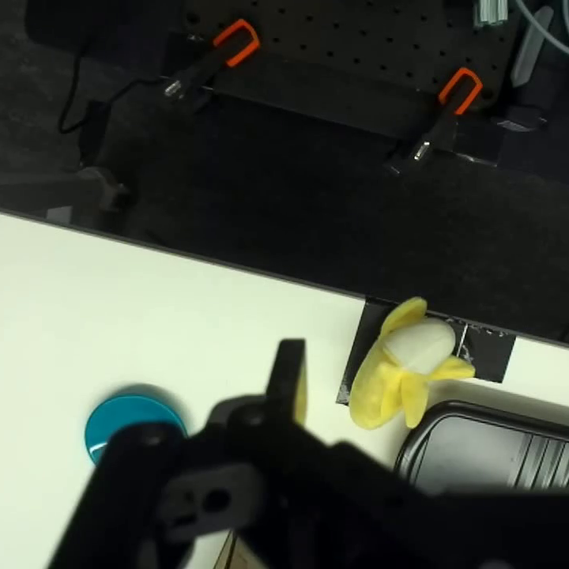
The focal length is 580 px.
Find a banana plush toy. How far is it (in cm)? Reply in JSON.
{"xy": [410, 360], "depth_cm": 49.7}
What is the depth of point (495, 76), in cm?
53.0
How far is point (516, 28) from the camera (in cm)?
51.7
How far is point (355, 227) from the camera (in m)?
1.33
